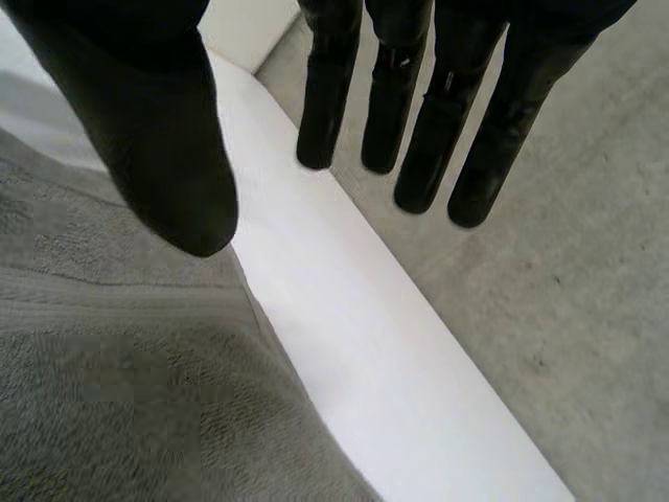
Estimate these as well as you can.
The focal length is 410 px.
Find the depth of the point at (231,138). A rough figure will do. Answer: Looks like 0.55 metres.
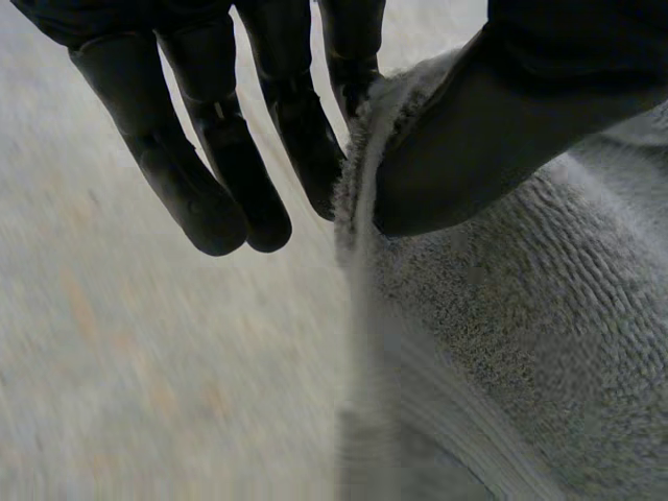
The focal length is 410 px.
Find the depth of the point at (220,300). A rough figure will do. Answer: Looks like 0.54 metres.
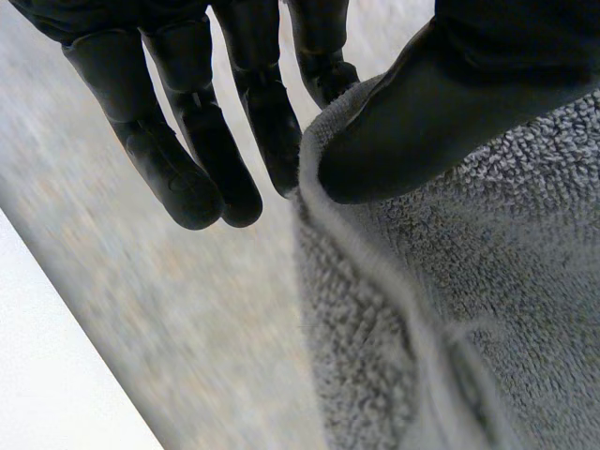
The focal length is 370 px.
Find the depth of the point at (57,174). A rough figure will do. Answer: Looks like 0.60 metres.
